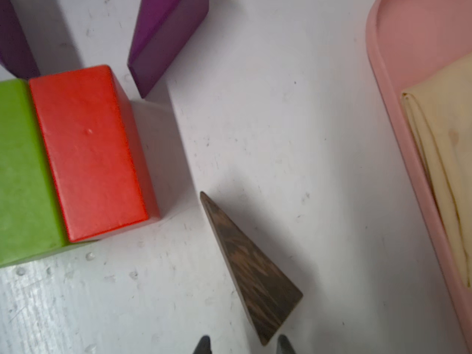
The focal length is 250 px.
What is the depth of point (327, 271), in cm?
13.9
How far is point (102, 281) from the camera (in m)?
0.119
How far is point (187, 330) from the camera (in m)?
0.124
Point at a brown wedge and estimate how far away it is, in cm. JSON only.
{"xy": [252, 271], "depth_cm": 10.3}
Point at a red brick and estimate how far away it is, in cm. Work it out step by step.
Position in the image: (89, 147)
Endpoints: (73, 70), (115, 230)
Span in the image = √((115 − 73)² + (230 − 70)²) = 165 px
Physical span ≈ 5.9 cm
Depth = focal length × physical span ÷ span in the image = 250 × 5.9 ÷ 165 = 8.9 cm
